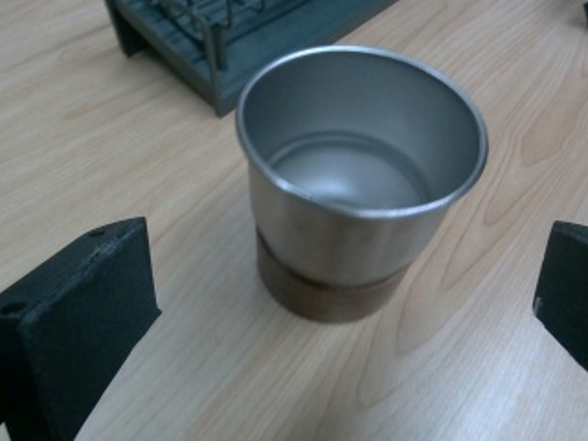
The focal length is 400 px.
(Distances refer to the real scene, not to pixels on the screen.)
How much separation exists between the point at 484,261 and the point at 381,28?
0.22 m

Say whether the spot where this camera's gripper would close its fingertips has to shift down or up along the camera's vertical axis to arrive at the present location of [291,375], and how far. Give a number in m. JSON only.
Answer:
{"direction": "down", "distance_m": 0.055}

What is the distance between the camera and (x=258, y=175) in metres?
0.11

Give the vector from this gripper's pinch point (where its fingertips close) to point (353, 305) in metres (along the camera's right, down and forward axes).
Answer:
(0.010, 0.026, 0.044)

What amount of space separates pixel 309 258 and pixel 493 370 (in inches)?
3.90

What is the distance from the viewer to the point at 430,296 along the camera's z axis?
0.596 ft

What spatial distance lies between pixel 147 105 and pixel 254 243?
4.78 inches

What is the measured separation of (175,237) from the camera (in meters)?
0.19

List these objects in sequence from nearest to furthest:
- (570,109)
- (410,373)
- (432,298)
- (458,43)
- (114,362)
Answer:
(114,362) < (410,373) < (432,298) < (570,109) < (458,43)

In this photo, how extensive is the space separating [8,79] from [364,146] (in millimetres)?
234

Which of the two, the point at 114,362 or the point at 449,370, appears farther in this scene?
the point at 449,370

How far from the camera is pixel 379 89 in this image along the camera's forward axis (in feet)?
0.51

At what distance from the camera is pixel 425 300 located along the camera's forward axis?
181 mm

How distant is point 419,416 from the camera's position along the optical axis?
152 millimetres

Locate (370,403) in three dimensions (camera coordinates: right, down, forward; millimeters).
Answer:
(30, 71, 154)

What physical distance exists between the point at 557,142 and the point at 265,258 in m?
0.21

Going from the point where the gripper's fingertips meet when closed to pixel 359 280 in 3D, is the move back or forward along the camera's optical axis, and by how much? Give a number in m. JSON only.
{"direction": "forward", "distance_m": 0.025}

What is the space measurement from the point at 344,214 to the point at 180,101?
0.19 metres

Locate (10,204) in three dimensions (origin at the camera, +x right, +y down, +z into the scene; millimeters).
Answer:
(-141, -8, 202)

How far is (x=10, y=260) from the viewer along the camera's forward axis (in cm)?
18.4

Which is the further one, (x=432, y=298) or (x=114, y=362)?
(x=432, y=298)

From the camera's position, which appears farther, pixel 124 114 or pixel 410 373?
pixel 124 114

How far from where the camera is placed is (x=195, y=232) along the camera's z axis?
0.645 ft

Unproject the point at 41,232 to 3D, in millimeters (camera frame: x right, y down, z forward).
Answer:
(-120, 6, 193)

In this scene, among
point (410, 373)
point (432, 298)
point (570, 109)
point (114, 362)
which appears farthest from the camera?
point (570, 109)

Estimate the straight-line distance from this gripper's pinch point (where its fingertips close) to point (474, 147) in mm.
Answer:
55

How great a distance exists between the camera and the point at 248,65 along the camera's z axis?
0.25 m
